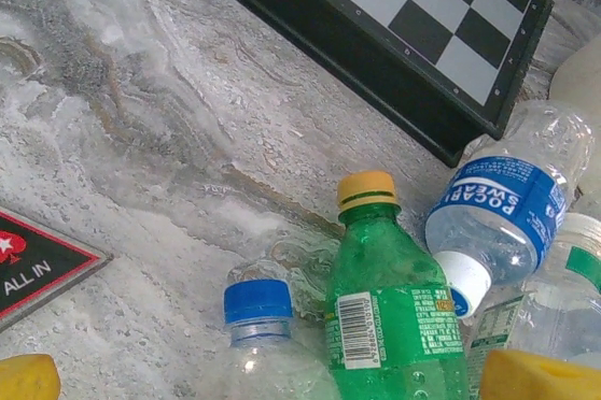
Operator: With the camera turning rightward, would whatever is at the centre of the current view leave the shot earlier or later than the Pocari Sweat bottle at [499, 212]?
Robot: earlier
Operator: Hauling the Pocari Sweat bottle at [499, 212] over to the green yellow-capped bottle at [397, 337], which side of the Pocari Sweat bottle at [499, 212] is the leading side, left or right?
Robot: left
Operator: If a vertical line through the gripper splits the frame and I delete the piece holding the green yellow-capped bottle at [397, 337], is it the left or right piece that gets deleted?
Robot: right
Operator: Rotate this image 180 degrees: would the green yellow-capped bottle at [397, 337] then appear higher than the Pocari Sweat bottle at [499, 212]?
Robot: yes
